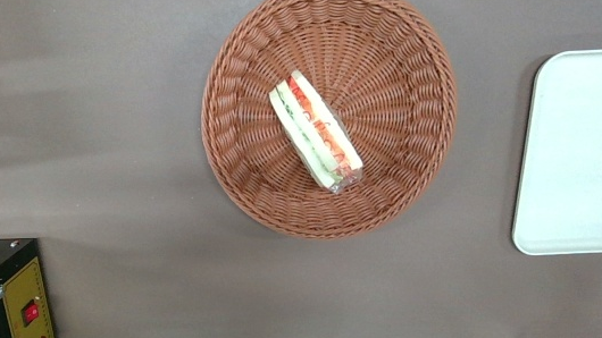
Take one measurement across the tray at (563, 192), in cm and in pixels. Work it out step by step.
Real size ≈ 26.6 cm
Edges: (562, 53), (562, 253)
Size in the image = 253 - 53 = 200 px
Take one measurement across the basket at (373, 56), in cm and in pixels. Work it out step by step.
Real size ≈ 28.9 cm
Edges: (202, 110), (454, 110)
Size in the image = 454 - 202 = 252 px
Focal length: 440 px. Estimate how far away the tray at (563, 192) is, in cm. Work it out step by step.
Depth = focal length * real size / size in the image = 440 * 26.6 / 200 = 58.5 cm
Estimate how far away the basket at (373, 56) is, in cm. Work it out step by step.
Depth = focal length * real size / size in the image = 440 * 28.9 / 252 = 50.5 cm
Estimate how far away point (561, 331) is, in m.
0.654
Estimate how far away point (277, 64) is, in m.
0.530
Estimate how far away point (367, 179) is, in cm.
57.4
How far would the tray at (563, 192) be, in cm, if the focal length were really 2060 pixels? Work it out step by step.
Depth = focal length * real size / size in the image = 2060 * 26.6 / 200 = 274.0 cm
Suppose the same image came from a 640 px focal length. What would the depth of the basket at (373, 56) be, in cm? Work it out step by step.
Depth = focal length * real size / size in the image = 640 * 28.9 / 252 = 73.4 cm
